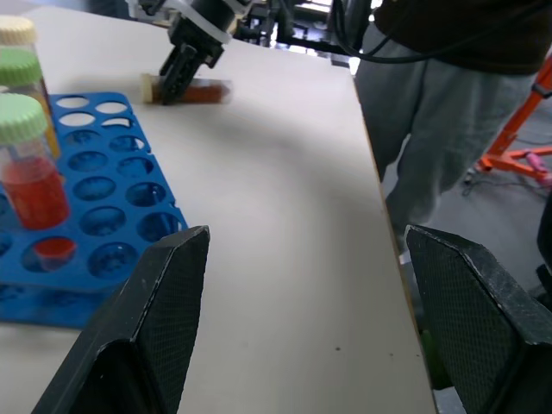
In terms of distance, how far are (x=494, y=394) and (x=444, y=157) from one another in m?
0.81

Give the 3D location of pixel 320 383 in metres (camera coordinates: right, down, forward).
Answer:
(0.027, 0.105, 0.201)

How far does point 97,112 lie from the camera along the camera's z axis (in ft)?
1.01

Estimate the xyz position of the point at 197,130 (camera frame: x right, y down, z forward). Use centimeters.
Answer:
(-9.0, -9.0, 39.2)

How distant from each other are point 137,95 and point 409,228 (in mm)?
421

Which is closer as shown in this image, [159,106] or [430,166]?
[159,106]

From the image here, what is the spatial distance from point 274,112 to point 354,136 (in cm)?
11.3

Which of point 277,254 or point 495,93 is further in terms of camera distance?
point 495,93

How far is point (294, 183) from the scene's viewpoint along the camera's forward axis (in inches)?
13.69

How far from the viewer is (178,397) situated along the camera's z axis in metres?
0.07

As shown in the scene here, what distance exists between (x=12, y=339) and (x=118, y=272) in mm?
73

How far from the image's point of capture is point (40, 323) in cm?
20.0

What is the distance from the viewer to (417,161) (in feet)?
2.68

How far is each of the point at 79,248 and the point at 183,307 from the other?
0.490 feet

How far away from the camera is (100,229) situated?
21.6cm

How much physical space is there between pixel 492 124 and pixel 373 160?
0.48 meters

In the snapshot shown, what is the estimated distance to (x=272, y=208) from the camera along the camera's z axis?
0.31 m

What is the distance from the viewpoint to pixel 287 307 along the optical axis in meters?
0.24

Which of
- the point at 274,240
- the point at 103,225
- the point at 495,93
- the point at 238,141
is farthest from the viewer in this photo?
the point at 495,93

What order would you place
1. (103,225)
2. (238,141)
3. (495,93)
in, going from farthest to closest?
(495,93) > (238,141) > (103,225)

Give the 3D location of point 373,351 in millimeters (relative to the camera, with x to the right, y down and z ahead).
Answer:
(66, 95, 222)

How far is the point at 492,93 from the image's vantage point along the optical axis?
675 millimetres
